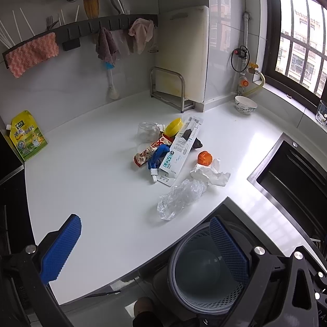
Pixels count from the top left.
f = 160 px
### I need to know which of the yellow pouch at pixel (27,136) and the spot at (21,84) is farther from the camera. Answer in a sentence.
The yellow pouch at pixel (27,136) is the farther one.

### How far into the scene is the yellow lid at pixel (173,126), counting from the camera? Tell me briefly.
Maybe 462 mm.

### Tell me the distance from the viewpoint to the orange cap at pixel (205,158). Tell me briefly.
About 437 mm from the camera.

